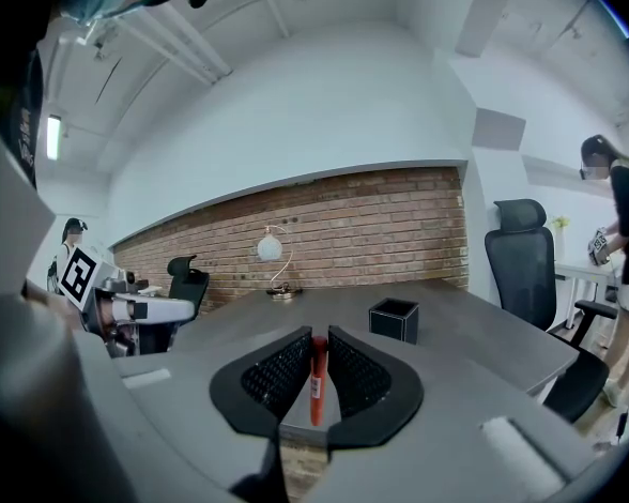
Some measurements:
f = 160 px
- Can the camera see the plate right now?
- Nope
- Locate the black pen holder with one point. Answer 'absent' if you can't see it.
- (x=395, y=319)
